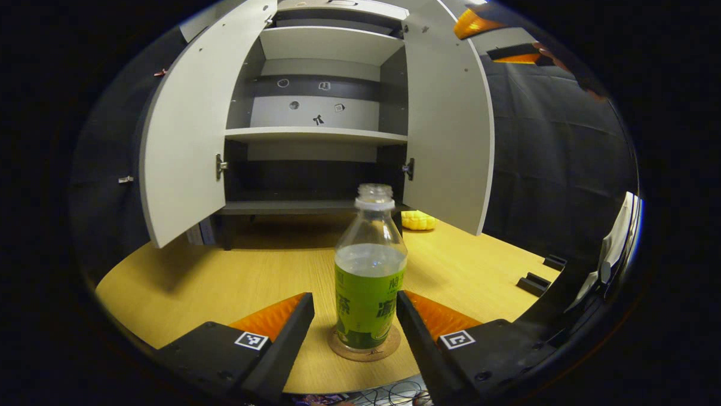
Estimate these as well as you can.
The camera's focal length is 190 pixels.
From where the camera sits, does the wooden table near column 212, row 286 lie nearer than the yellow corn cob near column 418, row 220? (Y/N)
Y
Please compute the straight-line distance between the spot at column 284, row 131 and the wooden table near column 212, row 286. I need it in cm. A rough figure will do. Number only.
41
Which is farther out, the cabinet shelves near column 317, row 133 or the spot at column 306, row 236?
spot at column 306, row 236
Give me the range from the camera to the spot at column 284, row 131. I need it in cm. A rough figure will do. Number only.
38
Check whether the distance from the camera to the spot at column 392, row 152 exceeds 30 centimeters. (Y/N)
Y
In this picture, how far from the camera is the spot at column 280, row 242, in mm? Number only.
509
